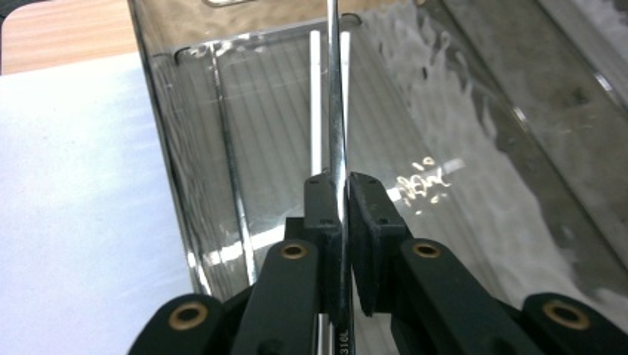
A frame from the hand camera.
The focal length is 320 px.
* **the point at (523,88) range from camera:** 19.6 centimeters.
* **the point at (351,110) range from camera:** 22.7 centimeters.
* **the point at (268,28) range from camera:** 24.9 centimeters.
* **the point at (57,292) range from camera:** 17.0 centimeters.
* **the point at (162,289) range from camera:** 17.5 centimeters.
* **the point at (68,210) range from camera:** 18.7 centimeters.
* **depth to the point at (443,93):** 19.0 centimeters.
